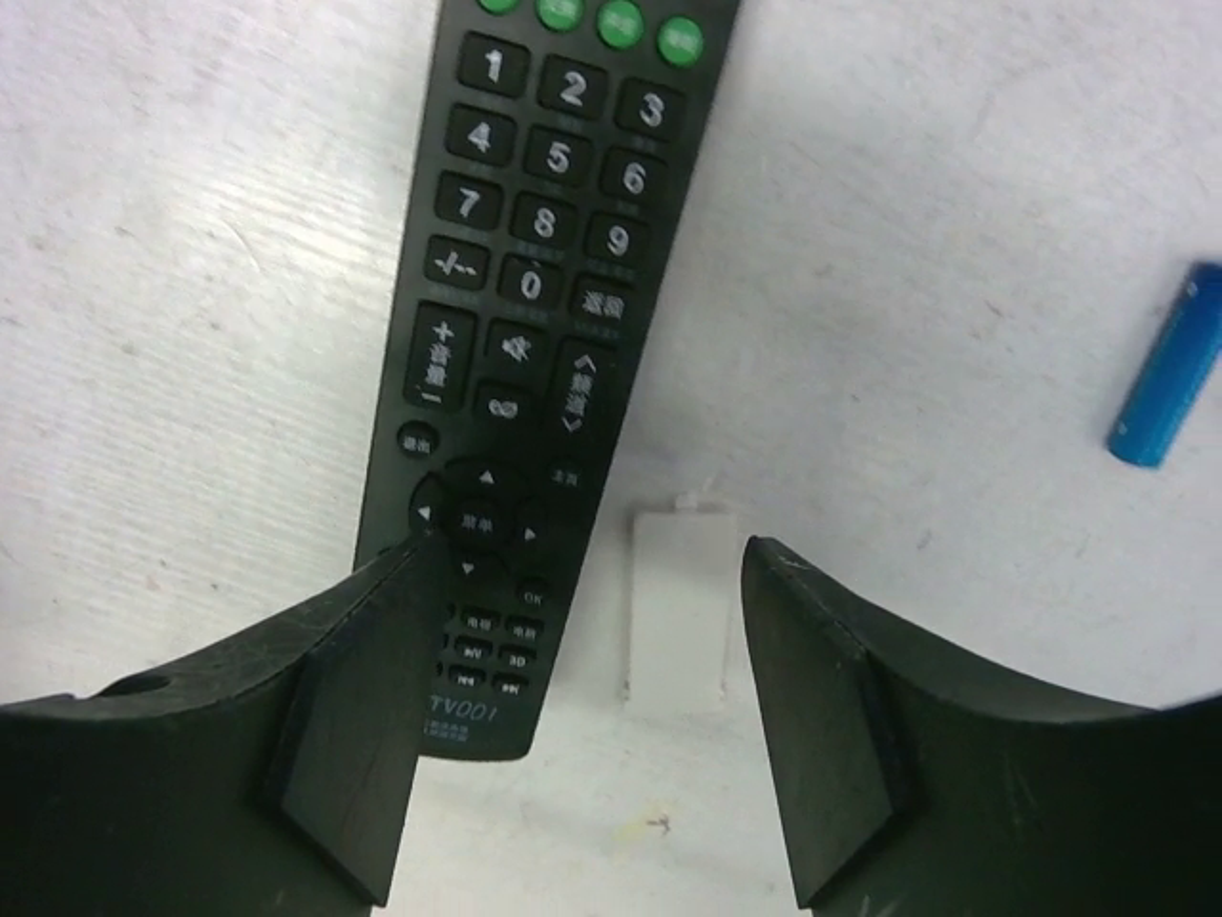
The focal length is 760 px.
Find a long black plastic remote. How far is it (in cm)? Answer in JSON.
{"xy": [566, 106], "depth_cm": 12.2}
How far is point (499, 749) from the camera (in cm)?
17.5
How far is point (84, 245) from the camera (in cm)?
15.0
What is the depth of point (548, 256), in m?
0.13
